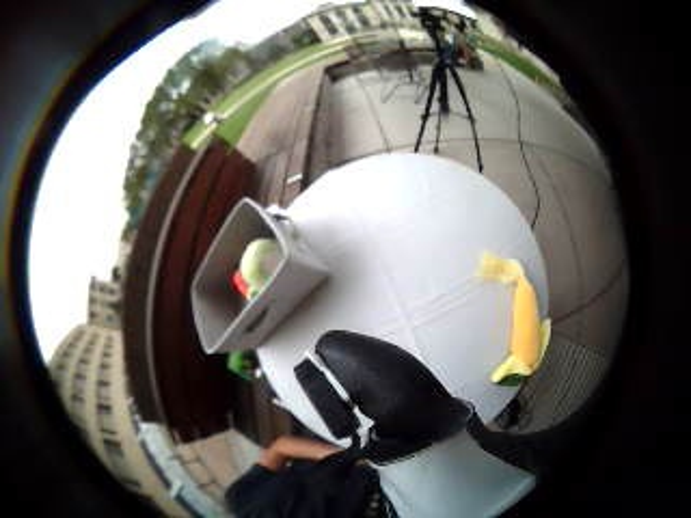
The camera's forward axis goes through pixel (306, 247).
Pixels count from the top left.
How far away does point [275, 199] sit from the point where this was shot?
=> 115.2 centimetres
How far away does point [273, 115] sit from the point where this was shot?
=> 199.3 centimetres
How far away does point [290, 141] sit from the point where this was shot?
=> 139.8 centimetres
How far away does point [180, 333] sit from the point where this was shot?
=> 80.0 centimetres
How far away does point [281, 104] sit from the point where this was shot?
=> 205.6 centimetres
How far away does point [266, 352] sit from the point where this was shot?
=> 41.2 centimetres
